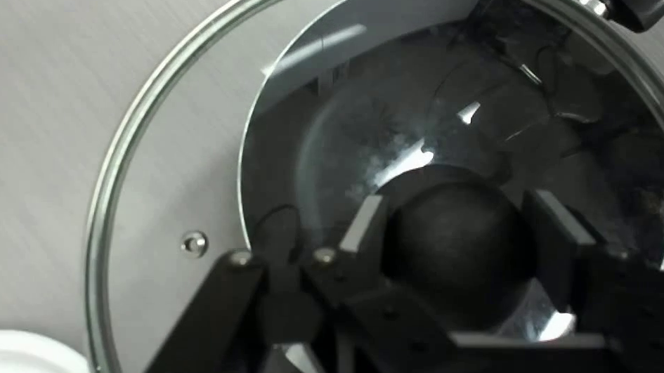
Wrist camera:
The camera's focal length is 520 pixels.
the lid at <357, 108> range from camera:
22.9 cm
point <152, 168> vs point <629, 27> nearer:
Point <629, 27>
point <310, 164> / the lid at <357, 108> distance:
3.2 cm
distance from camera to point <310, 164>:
22.8 cm
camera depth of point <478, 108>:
22.9 cm
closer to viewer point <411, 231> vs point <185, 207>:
Point <411, 231>
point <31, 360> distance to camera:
42.1 cm
